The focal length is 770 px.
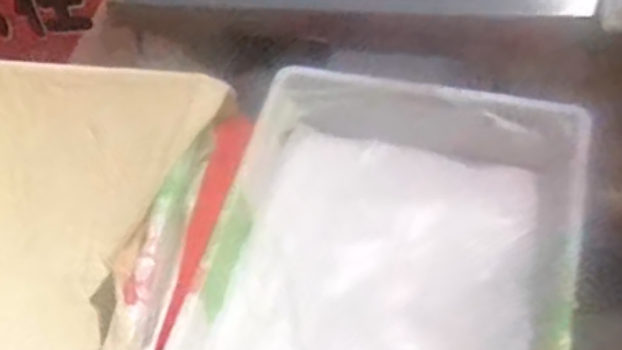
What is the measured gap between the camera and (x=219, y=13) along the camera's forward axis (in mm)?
1470

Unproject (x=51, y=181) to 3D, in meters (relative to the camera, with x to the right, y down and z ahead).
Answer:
(-0.399, 0.010, 1.148)

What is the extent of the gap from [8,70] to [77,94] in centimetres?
11.7

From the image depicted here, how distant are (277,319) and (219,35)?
2.192ft

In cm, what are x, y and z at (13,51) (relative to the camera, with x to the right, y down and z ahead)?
(-62.2, -26.2, 154.9)

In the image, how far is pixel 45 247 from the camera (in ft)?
3.644

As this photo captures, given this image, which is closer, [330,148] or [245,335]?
[245,335]

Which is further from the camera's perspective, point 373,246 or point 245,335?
point 373,246

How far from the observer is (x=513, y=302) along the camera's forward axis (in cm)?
111.7

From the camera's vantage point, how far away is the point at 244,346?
3.194 feet

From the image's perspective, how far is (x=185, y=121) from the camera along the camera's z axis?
114.1 centimetres

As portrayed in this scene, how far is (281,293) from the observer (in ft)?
3.426

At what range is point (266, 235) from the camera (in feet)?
3.491

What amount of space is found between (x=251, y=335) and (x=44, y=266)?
0.333m

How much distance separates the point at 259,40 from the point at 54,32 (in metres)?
0.421

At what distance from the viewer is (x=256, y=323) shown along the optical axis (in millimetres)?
1003

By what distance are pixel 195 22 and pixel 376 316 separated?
0.700 meters

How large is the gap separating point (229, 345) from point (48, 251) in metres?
0.338

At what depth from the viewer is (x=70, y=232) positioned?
44.16 inches

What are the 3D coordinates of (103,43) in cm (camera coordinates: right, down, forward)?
(-42.0, -26.9, 153.6)
